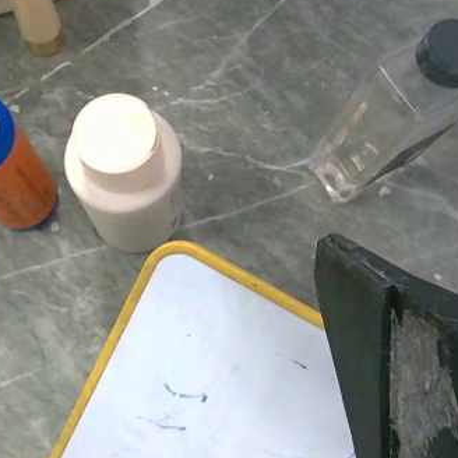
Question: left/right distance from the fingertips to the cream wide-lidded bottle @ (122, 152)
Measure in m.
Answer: 0.025 meters left.

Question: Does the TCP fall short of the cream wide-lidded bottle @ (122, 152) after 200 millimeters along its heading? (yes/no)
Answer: No.

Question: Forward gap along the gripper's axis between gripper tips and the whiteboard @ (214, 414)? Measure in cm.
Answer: ~0.8 centimeters.

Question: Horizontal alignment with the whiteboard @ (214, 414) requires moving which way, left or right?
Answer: Right.

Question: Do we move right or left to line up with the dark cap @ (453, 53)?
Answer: Right.

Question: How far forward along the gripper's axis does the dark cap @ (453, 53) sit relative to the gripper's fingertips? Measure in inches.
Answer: ~5.8 inches.

